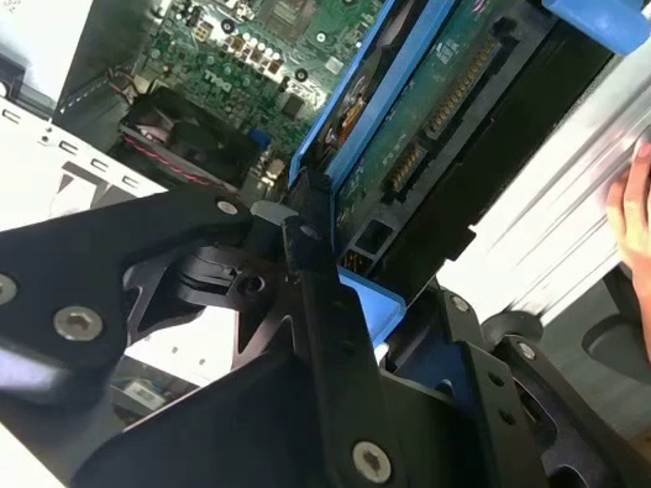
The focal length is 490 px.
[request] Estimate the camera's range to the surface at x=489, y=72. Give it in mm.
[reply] Depth: 104 millimeters.
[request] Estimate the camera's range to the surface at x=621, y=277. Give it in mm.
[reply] Depth: 786 millimeters.
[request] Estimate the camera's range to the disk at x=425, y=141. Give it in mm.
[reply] Depth: 114 millimeters.
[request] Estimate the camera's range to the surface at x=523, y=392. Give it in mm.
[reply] Depth: 112 millimeters.
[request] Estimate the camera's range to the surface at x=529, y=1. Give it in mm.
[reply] Depth: 97 millimeters.
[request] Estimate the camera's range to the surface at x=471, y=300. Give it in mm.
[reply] Depth: 592 millimeters.
